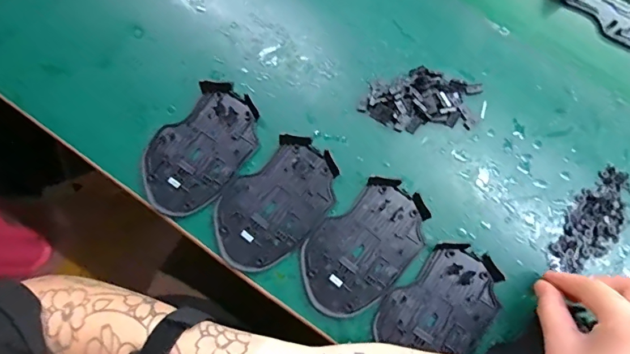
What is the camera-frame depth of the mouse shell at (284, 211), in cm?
34.6
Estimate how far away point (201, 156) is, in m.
0.353
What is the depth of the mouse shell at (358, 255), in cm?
33.8
